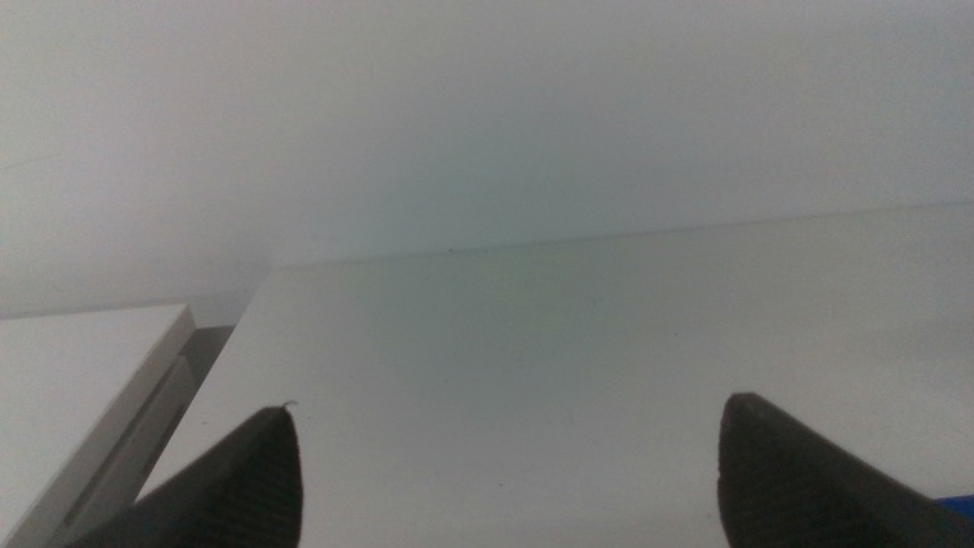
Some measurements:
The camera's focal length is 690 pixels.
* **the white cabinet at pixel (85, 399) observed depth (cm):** 48.4
